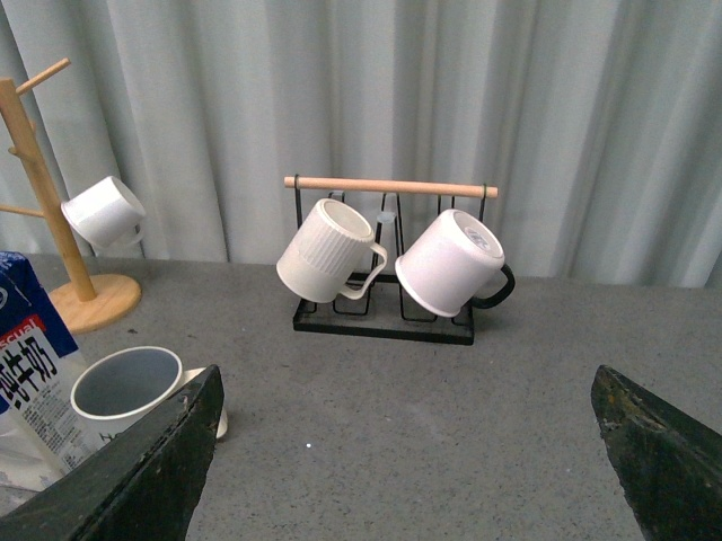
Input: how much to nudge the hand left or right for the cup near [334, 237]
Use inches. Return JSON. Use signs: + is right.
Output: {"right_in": -1.5}
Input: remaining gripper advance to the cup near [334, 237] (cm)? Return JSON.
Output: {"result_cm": 35.9}
